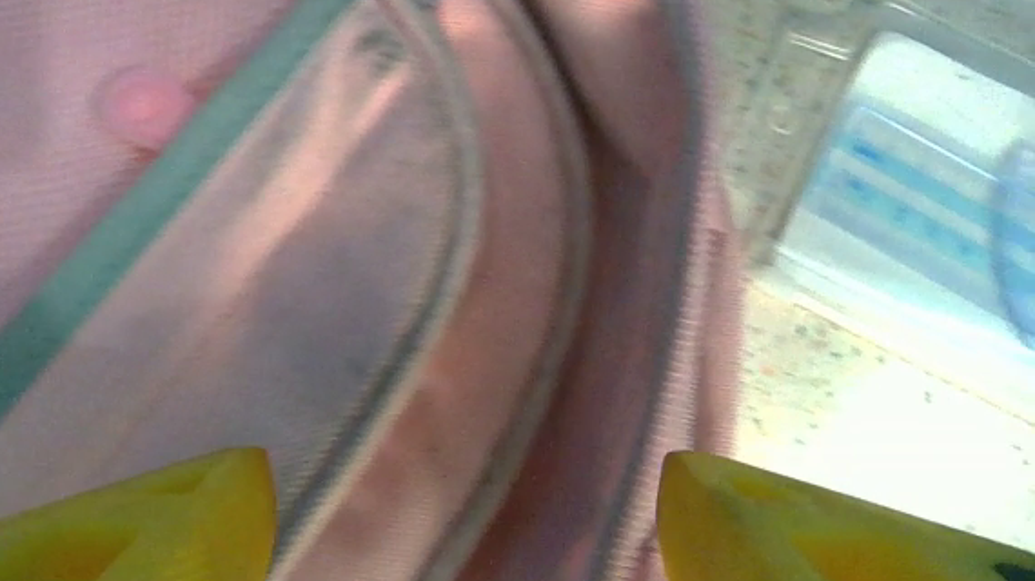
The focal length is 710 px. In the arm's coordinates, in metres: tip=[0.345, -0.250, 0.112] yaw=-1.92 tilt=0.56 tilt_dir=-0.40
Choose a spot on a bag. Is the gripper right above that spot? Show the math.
Bag: pixel (291, 177)
Where the gripper would land: (457, 427)
Gap right in the image: about -0.028 m
Gap up in the image: about 0.045 m
Image right, in the arm's axes = (cos(yaw), sin(yaw)) = (cos(-1.92), sin(-1.92)) = (-0.342, -0.940)
Image up, in the arm's axes = (-sin(yaw), cos(yaw)) = (0.940, -0.342)
Move = gap right * image right + gap up * image up = -0.028 * (-0.342, -0.940) + 0.045 * (0.940, -0.342) = (0.052, 0.011) m
Target = tip + move = (0.345, -0.250) + (0.052, 0.011) = (0.397, -0.239) m
Distance to move = sqrt(0.052^2 + 0.011^2) = 0.053 m
Lined up (within 0.02 m)? 0.053 >= 0.02, so no
